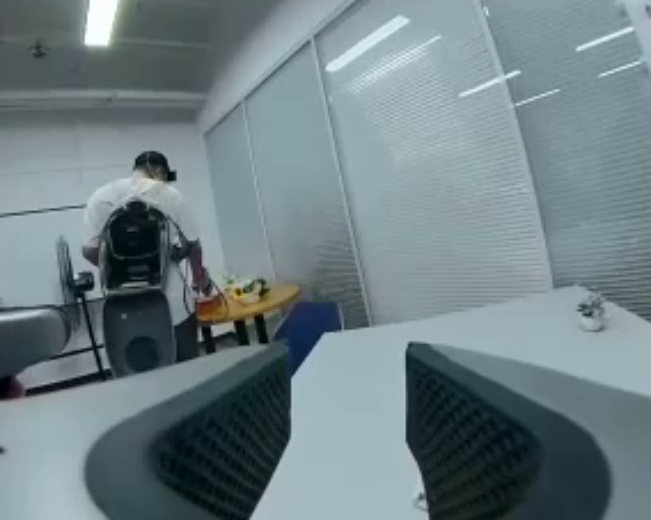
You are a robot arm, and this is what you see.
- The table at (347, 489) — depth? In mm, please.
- 584 millimeters
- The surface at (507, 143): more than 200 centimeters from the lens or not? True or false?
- false
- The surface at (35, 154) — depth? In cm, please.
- 334.3 centimeters
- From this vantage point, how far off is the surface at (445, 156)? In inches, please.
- 61.9 inches
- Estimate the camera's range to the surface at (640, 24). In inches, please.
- 29.4 inches
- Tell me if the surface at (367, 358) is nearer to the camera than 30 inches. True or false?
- false
